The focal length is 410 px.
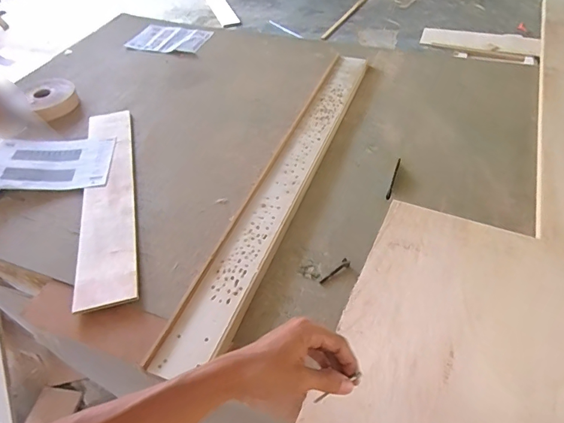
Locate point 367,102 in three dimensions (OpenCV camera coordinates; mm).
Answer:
(248, -318, 1202)

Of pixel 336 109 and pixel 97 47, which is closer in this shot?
pixel 336 109

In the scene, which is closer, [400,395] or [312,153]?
[400,395]

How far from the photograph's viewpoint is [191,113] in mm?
1186

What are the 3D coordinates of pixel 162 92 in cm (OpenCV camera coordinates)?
(-37.4, -37.2, 129.1)

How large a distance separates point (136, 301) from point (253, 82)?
0.76m

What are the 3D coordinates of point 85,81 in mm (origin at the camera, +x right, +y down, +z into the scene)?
(-643, -424, 1350)

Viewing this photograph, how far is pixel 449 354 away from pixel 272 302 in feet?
1.04

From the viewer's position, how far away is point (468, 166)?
102.3 cm

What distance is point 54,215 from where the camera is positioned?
3.060 feet

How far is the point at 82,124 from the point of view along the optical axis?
1.23 m

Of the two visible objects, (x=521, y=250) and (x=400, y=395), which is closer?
(x=400, y=395)

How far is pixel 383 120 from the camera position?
114.4 cm

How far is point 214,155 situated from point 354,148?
361 millimetres

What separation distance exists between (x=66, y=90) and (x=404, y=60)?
3.481 ft

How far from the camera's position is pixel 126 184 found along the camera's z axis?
3.292 feet

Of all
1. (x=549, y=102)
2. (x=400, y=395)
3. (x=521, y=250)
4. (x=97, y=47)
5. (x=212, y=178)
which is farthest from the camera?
(x=97, y=47)

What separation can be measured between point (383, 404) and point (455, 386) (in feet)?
0.35

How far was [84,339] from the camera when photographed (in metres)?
0.74

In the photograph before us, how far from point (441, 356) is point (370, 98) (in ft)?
2.65

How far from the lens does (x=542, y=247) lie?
74.3 centimetres

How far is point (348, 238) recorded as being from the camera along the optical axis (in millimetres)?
871

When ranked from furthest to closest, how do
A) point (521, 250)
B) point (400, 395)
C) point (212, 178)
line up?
1. point (212, 178)
2. point (521, 250)
3. point (400, 395)
